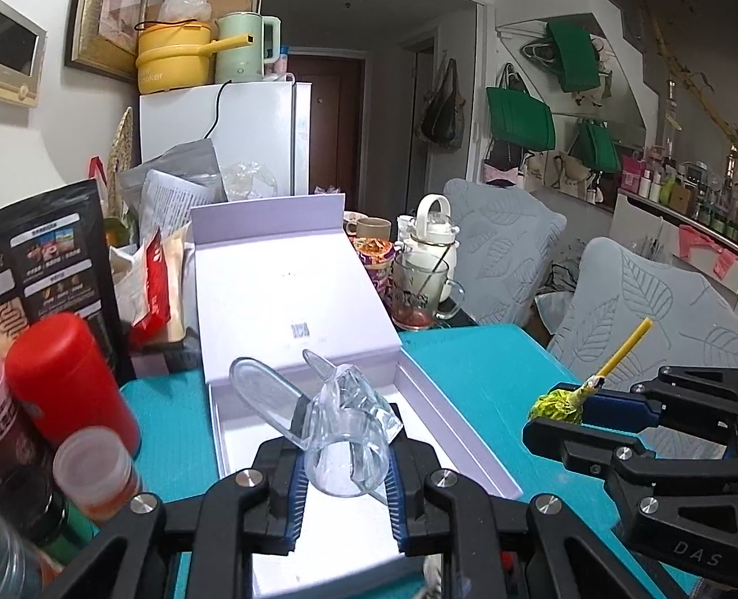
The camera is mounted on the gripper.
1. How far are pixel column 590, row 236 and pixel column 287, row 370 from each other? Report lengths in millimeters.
2349 millimetres
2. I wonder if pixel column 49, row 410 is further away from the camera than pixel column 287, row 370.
No
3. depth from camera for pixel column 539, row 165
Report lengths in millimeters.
1950 millimetres
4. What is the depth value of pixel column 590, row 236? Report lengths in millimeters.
2001 millimetres
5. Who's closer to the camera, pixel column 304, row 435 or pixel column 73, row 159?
Pixel column 304, row 435
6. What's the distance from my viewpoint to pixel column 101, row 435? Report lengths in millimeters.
172 millimetres
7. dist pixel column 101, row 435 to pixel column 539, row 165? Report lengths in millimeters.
2401 millimetres
